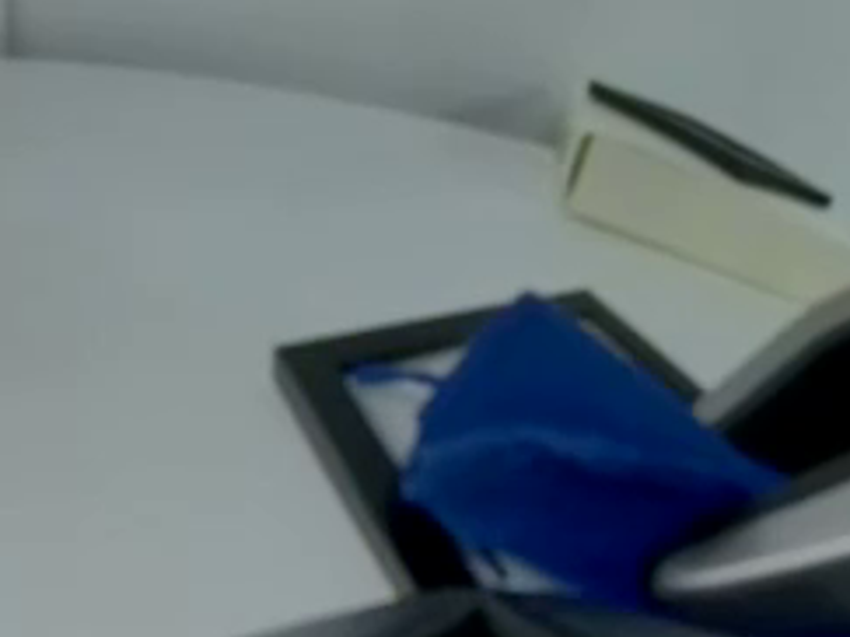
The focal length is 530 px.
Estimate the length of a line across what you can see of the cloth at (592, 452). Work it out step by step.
Physical size ≈ 5.6 cm
Endpoints: (507, 566), (650, 376)
Size in pixels = √((650 - 507)² + (566 - 376)²) = 238 px
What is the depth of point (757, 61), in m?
0.622
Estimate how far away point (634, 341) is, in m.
0.222
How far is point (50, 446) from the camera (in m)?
0.120
